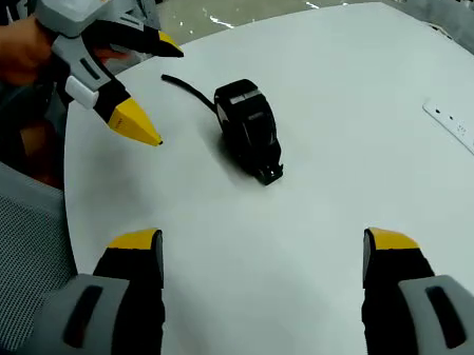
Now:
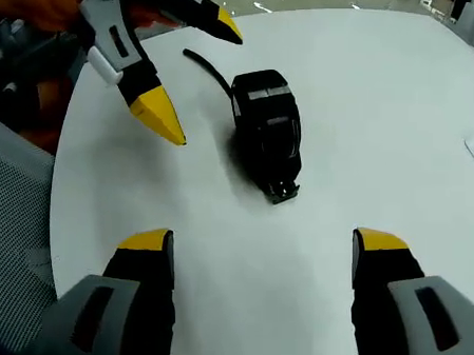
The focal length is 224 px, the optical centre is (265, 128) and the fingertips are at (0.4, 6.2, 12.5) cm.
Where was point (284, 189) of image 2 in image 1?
[272, 171]
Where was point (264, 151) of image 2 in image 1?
[251, 144]
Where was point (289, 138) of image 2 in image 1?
[267, 129]
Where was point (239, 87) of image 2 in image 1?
[221, 97]
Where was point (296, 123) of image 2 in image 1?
[270, 117]
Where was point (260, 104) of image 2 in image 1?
[240, 106]
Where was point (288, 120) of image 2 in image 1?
[264, 114]
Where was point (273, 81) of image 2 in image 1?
[247, 87]
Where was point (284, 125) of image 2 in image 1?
[261, 119]
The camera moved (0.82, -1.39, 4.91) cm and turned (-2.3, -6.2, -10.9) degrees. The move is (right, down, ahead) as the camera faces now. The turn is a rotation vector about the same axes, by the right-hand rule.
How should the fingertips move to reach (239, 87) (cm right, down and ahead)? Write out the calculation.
Match in image 1: (221, 97)
Lens distortion: small
With the camera's turn undone = (221, 97) rotated by (2.3, 6.2, 10.9) degrees = (253, 83)
Disparity in x = 253 - 239 = 14 px
Pixels from centre = 253 - 265 = -12 px
Depth = (focal length × move right - pixels from centre × move ahead) / disparity = (224 × 0.82 - (-12) × 4.91) / 14 = (183.68 - (-58.92)) / 14 = 242.6 / 14 = 17.3 cm
Right of the camera = (x - centre x) × depth / focal length = (239 - 265) × 17.3 / 224 = -2.0 cm
Down from the camera = (y - centre y) × depth / focal length = (87 - 128) × 17.3 / 224 = -3.2 cm
From the fingertips = (right, down, depth) - fingertips = (-2.0, -3.2, 17.3) - (0.4, 6.2, 12.5) = (-2.4, -9.4, 4.8) cm
Would closing now pinch that exact spot? no
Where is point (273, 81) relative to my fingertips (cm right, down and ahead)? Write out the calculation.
Match in image 1: (247, 87)
Lens distortion: small
With the camera's turn undone = (247, 87) rotated by (2.3, 6.2, 10.9) degrees = (280, 77)
Disparity in x = 280 - 273 = 7 px, too small to triangulate
Depth ≈ 18.1 cm
Right of the camera = (x - centre x) × depth / focal length = (273 - 265) × 18.1 / 224 = 0.6 cm
Down from the camera = (y - centre y) × depth / focal length = (81 - 128) × 18.1 / 224 = -3.8 cm
From the fingertips = (right, down, depth) - fingertips = (0.6, -3.8, 18.1) - (0.4, 6.2, 12.5) = (0.2, -10.0, 5.6) cm
Would closing now pinch that exact spot? no
